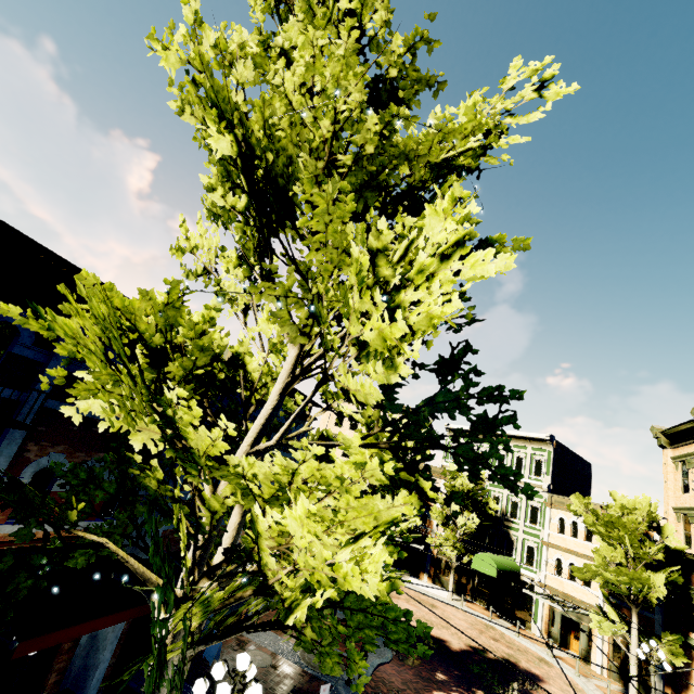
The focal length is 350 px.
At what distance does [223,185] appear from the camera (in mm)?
5570

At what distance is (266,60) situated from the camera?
6.17m

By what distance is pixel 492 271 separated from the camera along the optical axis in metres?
3.53

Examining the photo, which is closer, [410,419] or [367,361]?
[367,361]

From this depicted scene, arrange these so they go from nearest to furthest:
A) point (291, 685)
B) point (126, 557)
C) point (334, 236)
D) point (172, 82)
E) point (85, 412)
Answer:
point (334, 236) → point (126, 557) → point (85, 412) → point (172, 82) → point (291, 685)

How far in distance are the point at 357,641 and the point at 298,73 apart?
28.3ft

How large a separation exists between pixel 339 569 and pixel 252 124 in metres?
5.92

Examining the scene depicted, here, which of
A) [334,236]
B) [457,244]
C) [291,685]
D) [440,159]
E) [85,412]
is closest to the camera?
[457,244]

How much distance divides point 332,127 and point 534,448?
3204cm

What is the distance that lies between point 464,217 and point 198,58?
4707 millimetres

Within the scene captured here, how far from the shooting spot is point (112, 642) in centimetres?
891

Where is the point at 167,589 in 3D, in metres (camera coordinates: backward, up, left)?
(-2.89, -2.02, 1.50)

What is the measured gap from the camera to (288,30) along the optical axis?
567 cm

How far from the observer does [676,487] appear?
21.5m

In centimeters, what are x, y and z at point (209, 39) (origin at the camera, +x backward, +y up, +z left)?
(-539, 477, 213)

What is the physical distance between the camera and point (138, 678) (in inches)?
394

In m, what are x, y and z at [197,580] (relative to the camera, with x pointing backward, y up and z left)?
(-5.07, -3.41, 2.18)

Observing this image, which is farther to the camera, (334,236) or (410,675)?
(410,675)

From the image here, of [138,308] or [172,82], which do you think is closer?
[138,308]

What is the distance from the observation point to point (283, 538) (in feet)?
14.8

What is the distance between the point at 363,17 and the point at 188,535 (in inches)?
339

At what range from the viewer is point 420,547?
29.2m

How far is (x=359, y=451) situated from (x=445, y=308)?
1.84m
